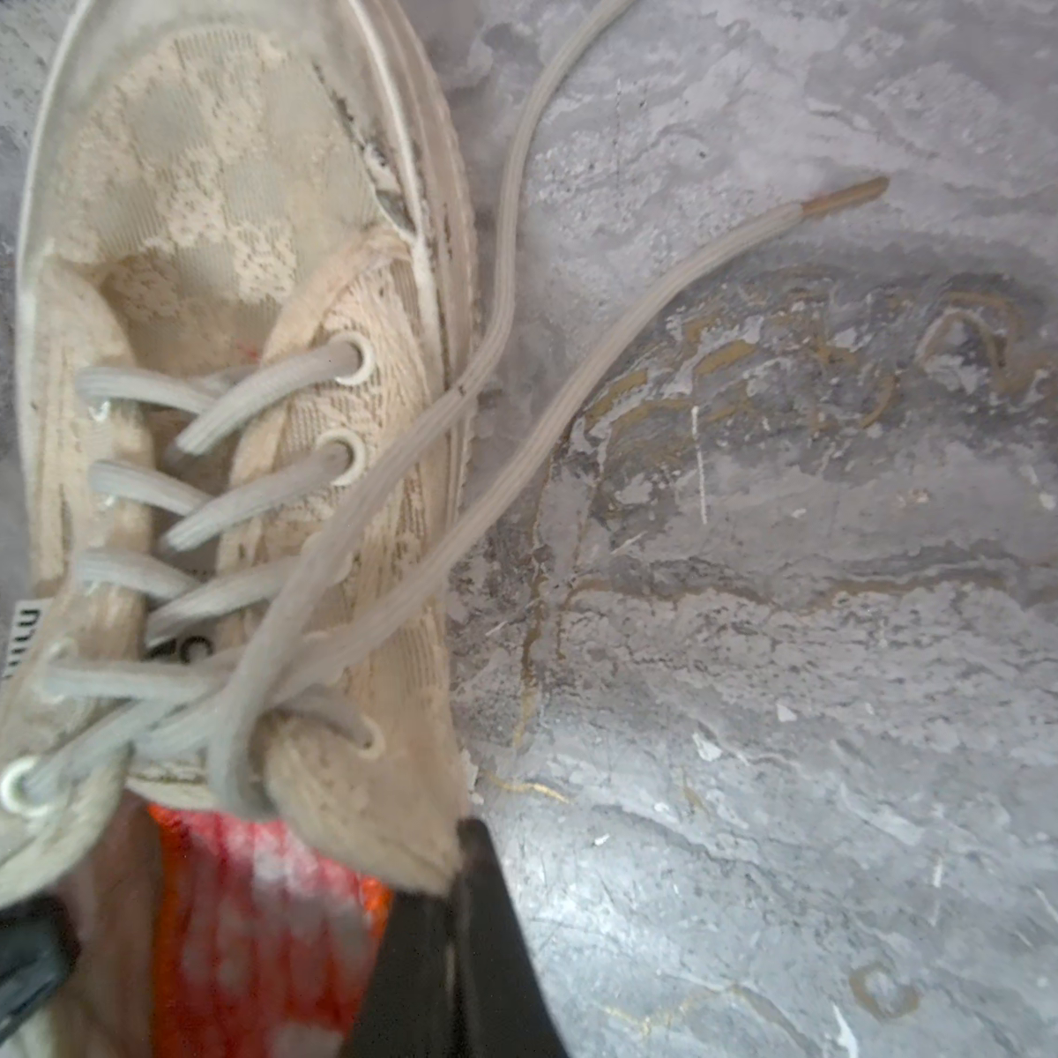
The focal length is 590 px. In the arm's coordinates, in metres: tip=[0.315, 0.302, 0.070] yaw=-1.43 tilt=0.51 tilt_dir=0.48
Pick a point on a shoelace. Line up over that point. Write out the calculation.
Shoelace: pixel (202, 703)
Spot straight below the gripper: (498, 737)
Offset right in the image ≈ -0.035 m
Offset up in the image ≈ 0.025 m
Image right, in the arm's axes = (cos(yaw), sin(yaw)) = (cos(-1.43), sin(-1.43)) = (0.140, -0.990)
Image up, in the arm's axes = (-sin(yaw), cos(yaw)) = (0.990, 0.140)
Move = offset right · image right + offset up · image up = -0.035 · (0.140, -0.990) + 0.025 · (0.990, 0.140) = (0.020, 0.038) m
New position = tip + move = (0.315, 0.302) + (0.020, 0.038) = (0.335, 0.340) m
Length of the move = √(0.020² + 0.038²) = 0.043 m
Lined up before moving (within 0.02 m)? 0.043 ≥ 0.02, so no
